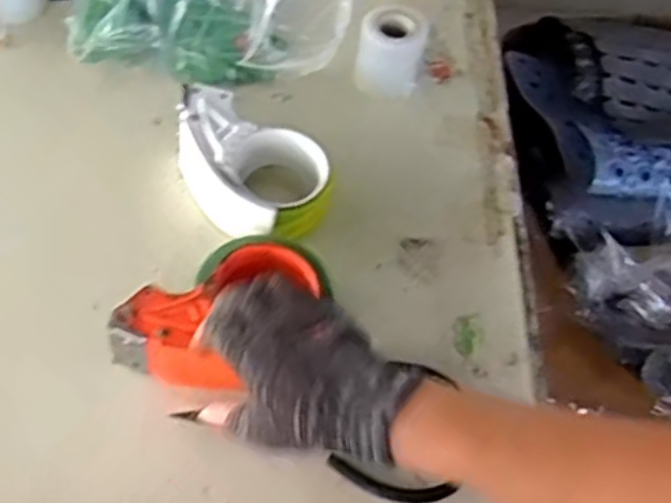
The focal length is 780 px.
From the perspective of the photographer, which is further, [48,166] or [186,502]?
[48,166]

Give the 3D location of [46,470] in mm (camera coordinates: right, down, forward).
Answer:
(-208, 157, 535)

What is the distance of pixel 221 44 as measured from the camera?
727 mm

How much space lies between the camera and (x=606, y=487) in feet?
1.328

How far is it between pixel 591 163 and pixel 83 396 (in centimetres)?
74.3

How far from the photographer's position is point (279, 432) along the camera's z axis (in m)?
0.441

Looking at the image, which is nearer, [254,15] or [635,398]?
[254,15]

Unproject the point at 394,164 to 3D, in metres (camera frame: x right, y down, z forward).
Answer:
(0.050, -0.077, 0.710)

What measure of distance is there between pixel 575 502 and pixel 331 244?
0.307 meters

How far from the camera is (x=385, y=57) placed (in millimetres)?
733

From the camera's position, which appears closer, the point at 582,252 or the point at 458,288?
the point at 458,288

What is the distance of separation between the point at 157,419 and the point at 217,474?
0.060 metres

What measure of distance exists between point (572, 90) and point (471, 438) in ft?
2.743

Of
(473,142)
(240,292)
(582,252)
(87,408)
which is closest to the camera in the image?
(240,292)

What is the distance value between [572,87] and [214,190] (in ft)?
2.266

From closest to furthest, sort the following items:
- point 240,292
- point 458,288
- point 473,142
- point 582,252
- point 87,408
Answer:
point 240,292, point 87,408, point 458,288, point 473,142, point 582,252

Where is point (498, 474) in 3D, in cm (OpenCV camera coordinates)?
(8.3, 11.6, 41.6)

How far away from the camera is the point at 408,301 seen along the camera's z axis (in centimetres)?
64.5

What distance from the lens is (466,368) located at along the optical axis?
617 millimetres

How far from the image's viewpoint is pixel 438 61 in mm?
796

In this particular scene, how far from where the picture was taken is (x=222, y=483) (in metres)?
0.539

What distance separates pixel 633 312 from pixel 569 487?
0.614m

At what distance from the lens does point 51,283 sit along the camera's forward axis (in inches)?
23.71
